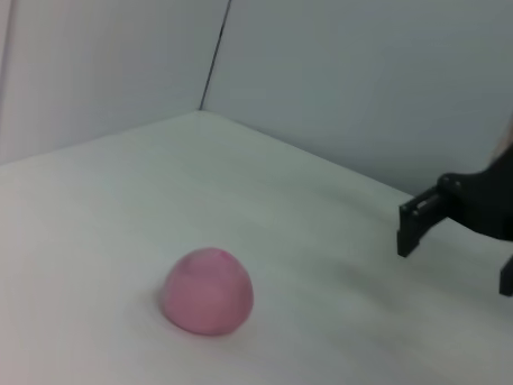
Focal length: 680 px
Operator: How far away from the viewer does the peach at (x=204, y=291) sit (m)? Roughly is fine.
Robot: 0.45 metres.
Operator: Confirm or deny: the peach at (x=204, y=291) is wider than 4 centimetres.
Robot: Yes.
